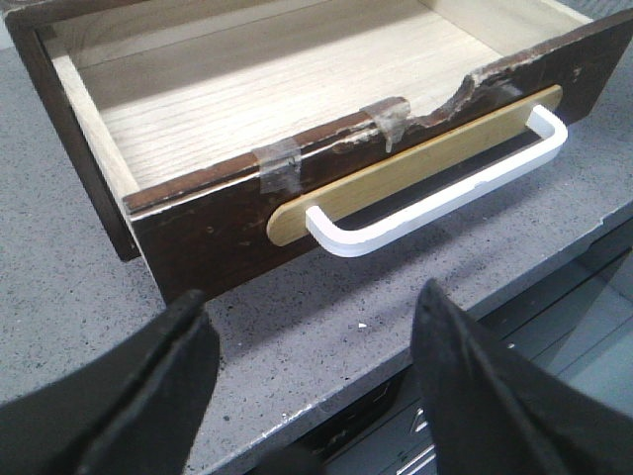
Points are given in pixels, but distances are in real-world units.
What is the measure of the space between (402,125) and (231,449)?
22.0 cm

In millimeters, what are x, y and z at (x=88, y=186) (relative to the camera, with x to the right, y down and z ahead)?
(-161, -20, 345)

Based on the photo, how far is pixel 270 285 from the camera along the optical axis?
382mm

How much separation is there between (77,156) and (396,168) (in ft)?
0.71

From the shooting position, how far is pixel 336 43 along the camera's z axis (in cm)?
39.7

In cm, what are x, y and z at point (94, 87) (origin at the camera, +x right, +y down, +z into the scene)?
(-15.8, -9.1, 34.7)

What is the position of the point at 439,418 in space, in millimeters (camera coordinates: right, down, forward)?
(25, 41, 99)

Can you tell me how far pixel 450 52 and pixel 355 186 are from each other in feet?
0.68

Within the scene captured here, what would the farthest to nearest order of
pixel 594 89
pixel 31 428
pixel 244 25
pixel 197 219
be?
pixel 244 25
pixel 594 89
pixel 197 219
pixel 31 428

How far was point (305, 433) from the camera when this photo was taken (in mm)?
335

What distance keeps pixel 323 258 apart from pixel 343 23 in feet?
0.66

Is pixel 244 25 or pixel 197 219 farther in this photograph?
pixel 244 25

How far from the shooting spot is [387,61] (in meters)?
0.38

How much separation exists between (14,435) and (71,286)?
0.36 meters

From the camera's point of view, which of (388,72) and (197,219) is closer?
(197,219)

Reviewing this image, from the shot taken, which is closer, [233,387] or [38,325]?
[233,387]

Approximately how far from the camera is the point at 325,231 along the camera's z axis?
0.736 feet

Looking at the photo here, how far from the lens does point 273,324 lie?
1.177ft

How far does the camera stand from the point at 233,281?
245 millimetres

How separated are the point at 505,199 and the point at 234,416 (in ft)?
0.97

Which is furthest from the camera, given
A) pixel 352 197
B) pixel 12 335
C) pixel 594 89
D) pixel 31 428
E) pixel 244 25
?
pixel 244 25

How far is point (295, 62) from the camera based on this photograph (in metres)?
0.38

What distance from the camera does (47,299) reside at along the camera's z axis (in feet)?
1.24
